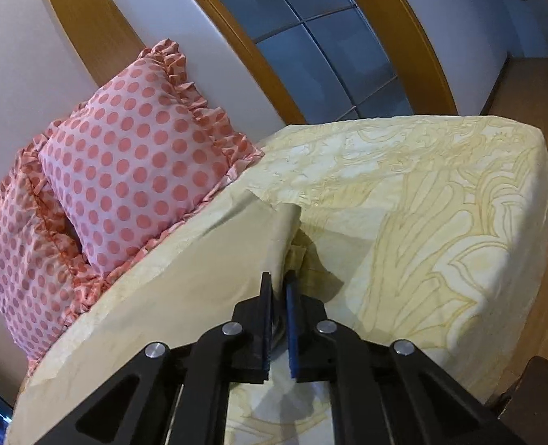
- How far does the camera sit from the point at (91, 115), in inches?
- The camera is 15 inches from the point at (91, 115).
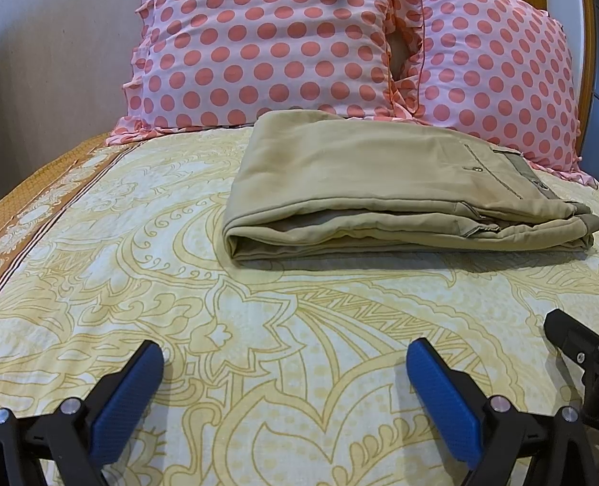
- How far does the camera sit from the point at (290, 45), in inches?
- The camera is 15 inches from the point at (290, 45).
